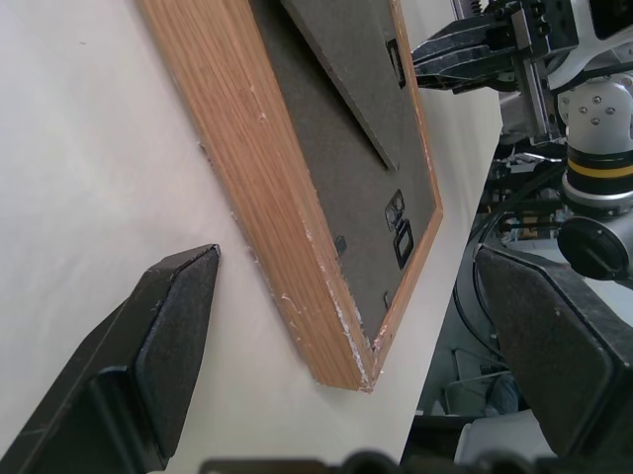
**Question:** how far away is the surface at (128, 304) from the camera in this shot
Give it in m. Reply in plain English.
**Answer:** The camera is 0.070 m from the surface at (128, 304).

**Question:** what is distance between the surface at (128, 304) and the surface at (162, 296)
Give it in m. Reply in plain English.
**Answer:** ~0.006 m

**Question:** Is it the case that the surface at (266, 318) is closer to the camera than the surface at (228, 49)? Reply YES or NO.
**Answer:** NO

